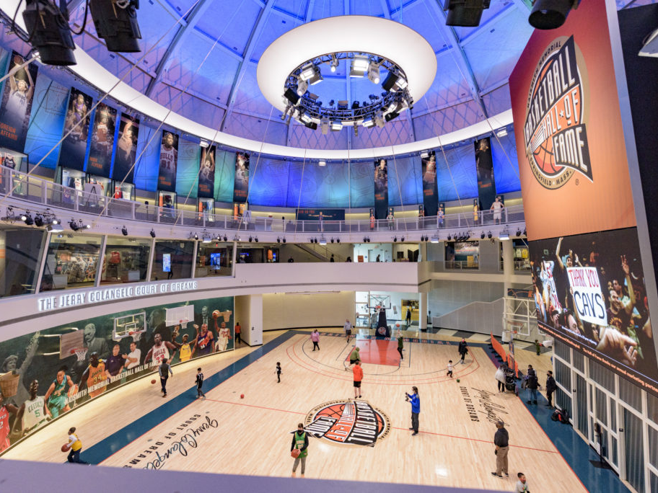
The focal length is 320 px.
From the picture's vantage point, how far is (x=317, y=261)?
92.9 feet

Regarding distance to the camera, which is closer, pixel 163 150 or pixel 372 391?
pixel 372 391

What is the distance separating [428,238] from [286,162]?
608 inches

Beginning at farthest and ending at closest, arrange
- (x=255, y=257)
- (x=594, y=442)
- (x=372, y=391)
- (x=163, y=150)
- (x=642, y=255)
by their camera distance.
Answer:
1. (x=255, y=257)
2. (x=163, y=150)
3. (x=372, y=391)
4. (x=594, y=442)
5. (x=642, y=255)

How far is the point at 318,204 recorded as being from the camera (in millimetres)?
31200

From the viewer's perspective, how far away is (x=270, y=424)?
11.4 meters

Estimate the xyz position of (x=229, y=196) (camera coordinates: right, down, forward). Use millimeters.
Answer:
(-8584, -4279, 26987)

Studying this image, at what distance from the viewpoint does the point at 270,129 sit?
86.8 feet

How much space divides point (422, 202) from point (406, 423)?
21.3 m

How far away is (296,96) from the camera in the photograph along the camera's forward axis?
49.8 feet

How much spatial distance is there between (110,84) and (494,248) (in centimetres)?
2578

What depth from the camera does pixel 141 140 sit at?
21.6 m

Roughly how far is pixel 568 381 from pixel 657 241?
828cm

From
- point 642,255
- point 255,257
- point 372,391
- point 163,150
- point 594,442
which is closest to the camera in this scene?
point 642,255

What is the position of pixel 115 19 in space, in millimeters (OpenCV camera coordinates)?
(-3618, -3842, 5330)

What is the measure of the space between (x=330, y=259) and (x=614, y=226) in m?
22.6

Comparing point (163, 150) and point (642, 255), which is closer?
point (642, 255)

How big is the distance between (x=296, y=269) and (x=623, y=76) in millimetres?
19465

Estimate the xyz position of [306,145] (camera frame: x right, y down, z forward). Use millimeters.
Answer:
(-2026, -8908, 27776)

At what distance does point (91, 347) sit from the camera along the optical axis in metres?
13.5

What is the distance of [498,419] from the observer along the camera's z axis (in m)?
11.7

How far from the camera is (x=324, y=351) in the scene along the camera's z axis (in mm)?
19963

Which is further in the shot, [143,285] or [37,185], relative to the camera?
[143,285]
